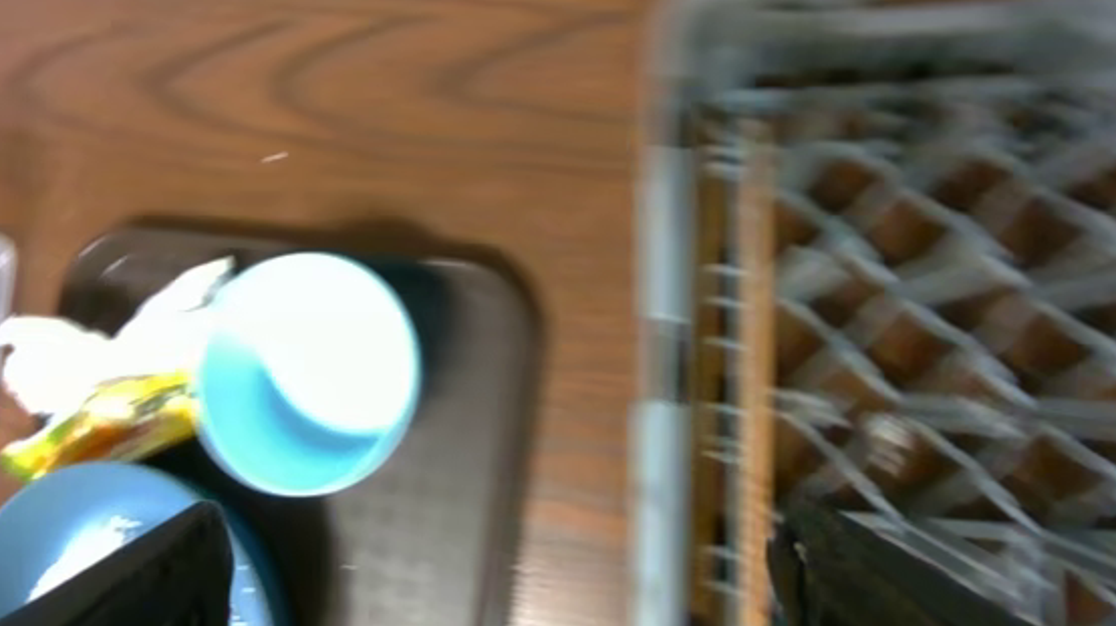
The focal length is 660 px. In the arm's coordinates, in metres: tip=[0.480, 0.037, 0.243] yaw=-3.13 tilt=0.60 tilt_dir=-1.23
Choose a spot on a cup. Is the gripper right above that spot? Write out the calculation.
Cup: pixel (307, 371)
Going straight down, the gripper lands at: (597, 448)
Error right in the image ≈ -0.157 m
Error up in the image ≈ 0.040 m
Image right, in the arm's axes = (cos(yaw), sin(yaw)) = (cos(-3.13), sin(-3.13)) = (-1.000, -0.012)
Image up, in the arm's axes = (-sin(yaw), cos(yaw)) = (0.012, -1.000)
Move = error right · image right + error up · image up = -0.157 · (-1.000, -0.012) + 0.040 · (0.012, -1.000) = (0.157, -0.038) m
Goal = tip + move = (0.480, 0.037) + (0.157, -0.038) = (0.637, -0.001) m
Length of the move = √(0.157² + (-0.038)²) = 0.162 m
Lined up (within 0.02 m)? 0.162 ≥ 0.02, so no
